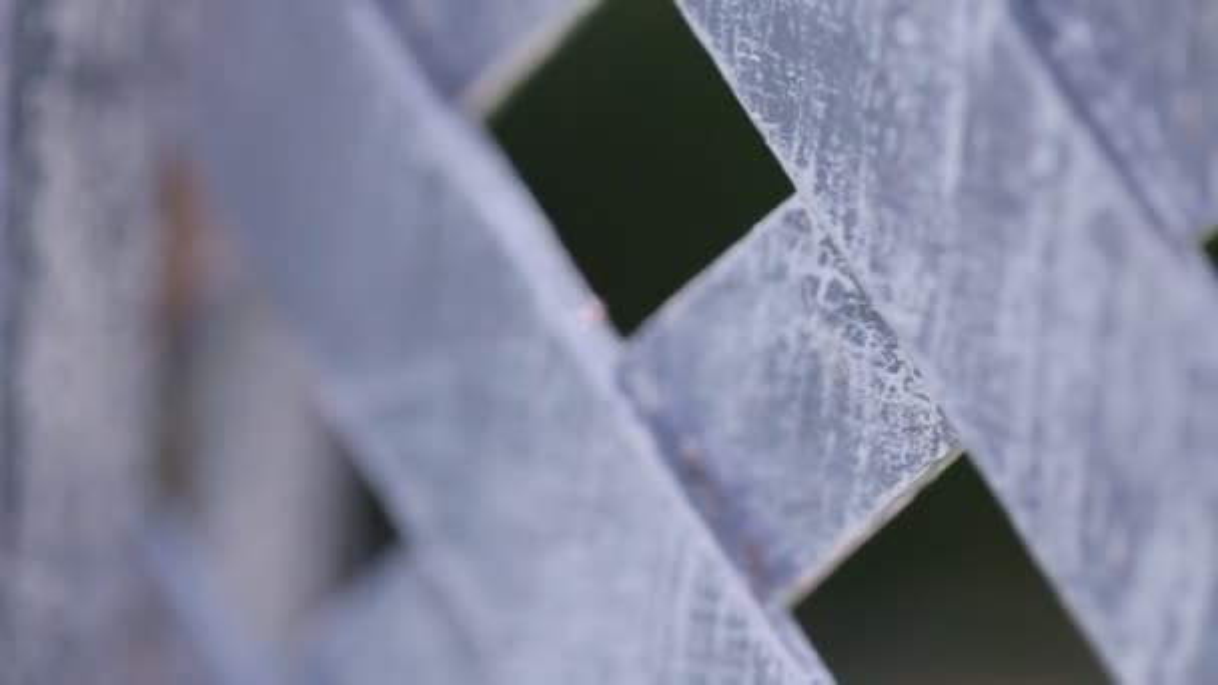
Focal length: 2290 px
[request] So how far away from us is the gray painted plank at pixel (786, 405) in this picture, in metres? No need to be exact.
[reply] About 0.27 metres.
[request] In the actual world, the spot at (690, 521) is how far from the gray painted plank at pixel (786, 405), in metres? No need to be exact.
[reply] About 0.02 metres.
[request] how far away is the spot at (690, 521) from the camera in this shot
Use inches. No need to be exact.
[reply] About 11 inches.
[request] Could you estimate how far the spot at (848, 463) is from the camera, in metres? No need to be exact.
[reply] About 0.27 metres.
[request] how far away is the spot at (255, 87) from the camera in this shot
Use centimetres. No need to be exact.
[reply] About 34 centimetres.
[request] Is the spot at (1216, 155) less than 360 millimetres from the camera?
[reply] Yep.
